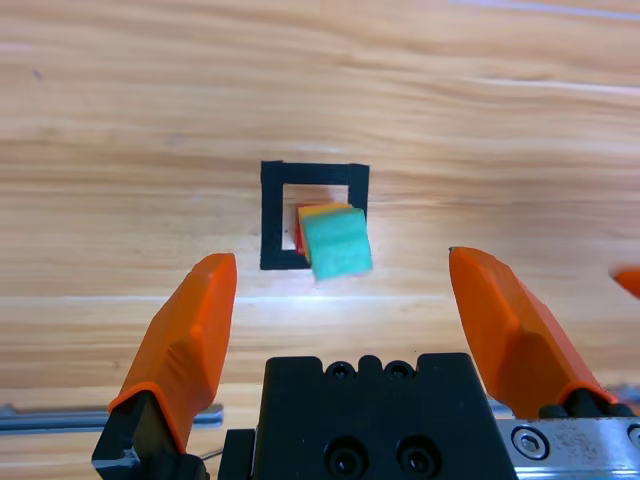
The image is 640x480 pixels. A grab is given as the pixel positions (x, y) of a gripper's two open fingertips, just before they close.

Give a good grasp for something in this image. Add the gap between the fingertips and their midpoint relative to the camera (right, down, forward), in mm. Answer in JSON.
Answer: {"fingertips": [[290, 246], [373, 231]], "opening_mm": 63, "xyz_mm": [10, -3, 290]}

